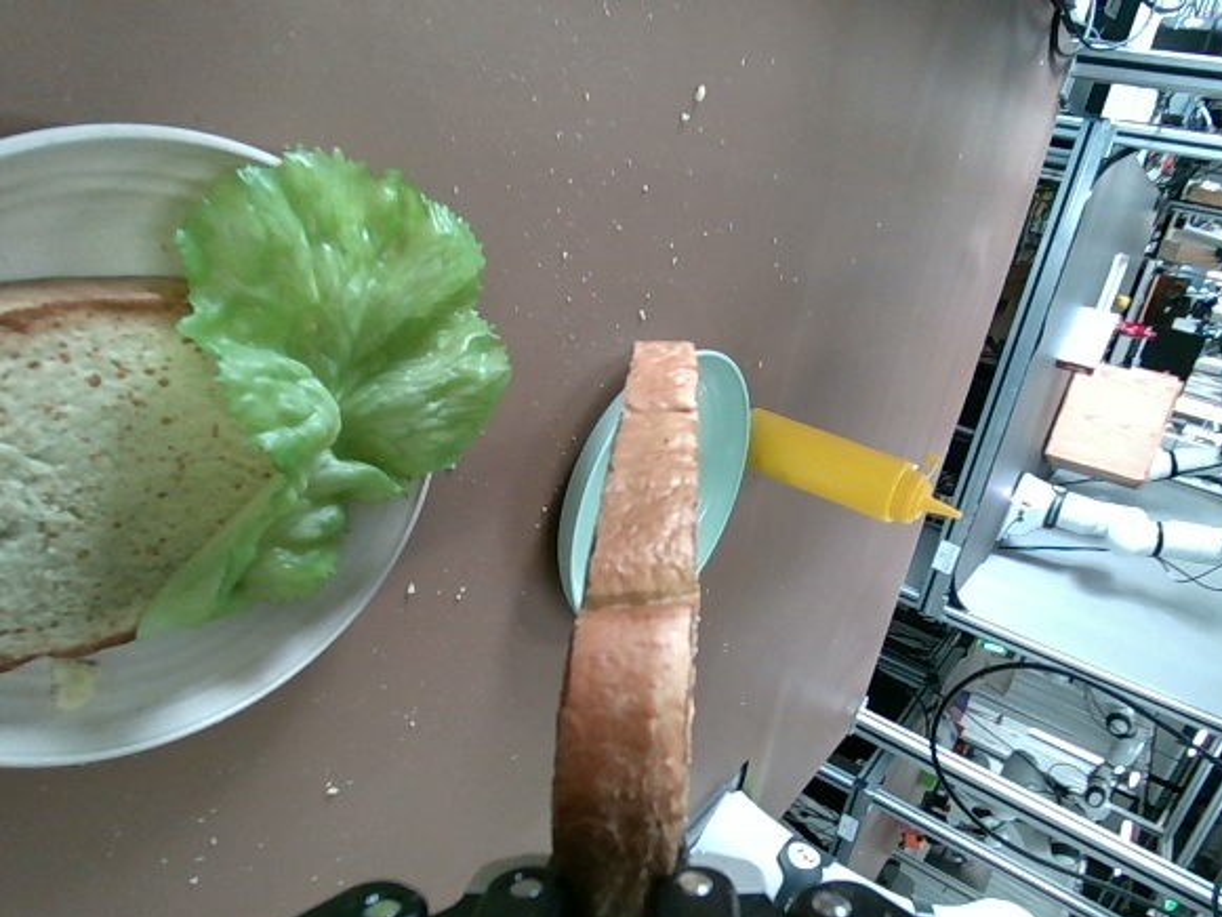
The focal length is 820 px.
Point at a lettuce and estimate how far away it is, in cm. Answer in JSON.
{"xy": [333, 284], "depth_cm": 26.5}
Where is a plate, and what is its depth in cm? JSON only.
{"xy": [95, 198], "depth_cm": 22.6}
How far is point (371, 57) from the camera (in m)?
0.286
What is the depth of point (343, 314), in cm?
27.2
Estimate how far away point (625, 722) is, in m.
0.109
